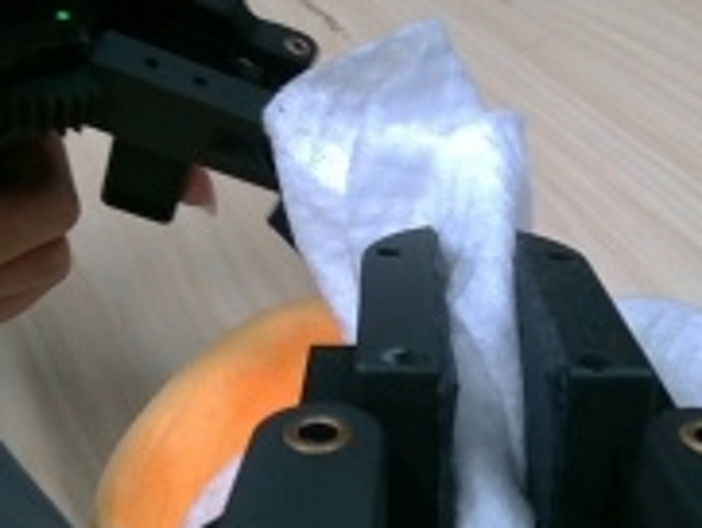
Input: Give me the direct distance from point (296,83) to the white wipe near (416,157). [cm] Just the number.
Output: 3.2
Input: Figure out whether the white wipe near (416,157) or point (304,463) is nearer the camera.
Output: point (304,463)
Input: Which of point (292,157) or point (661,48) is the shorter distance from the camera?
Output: point (292,157)
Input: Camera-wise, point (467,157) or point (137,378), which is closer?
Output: point (467,157)
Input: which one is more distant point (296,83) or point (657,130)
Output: point (657,130)
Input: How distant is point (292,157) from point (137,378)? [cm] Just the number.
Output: 16.8
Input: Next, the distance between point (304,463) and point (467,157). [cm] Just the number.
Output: 5.7
